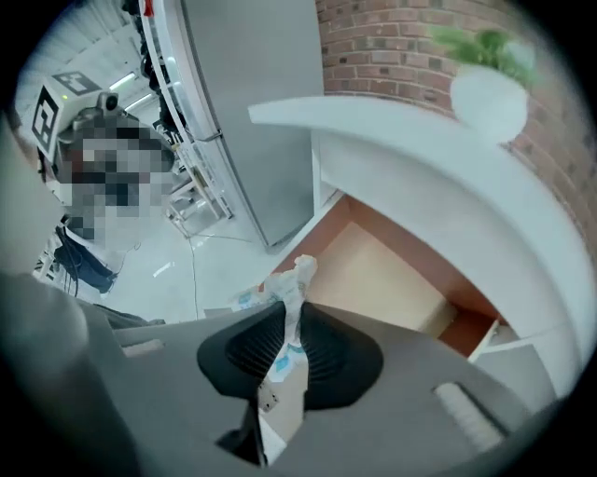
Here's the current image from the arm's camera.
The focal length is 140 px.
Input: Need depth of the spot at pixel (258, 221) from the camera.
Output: Around 69 cm.
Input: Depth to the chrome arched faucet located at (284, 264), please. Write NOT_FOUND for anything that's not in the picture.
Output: NOT_FOUND
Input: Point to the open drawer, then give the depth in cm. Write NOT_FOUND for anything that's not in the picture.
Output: (381, 276), 22 cm
